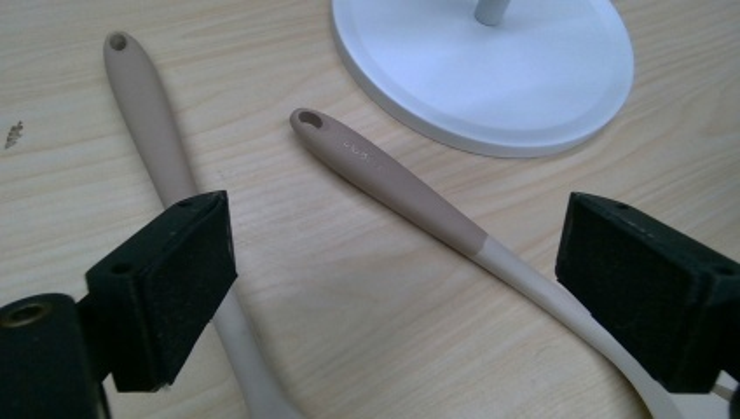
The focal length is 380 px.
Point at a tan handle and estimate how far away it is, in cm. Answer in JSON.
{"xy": [349, 154], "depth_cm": 19.3}
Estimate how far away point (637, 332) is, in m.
0.076
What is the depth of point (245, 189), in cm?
19.3
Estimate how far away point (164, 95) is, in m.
0.197
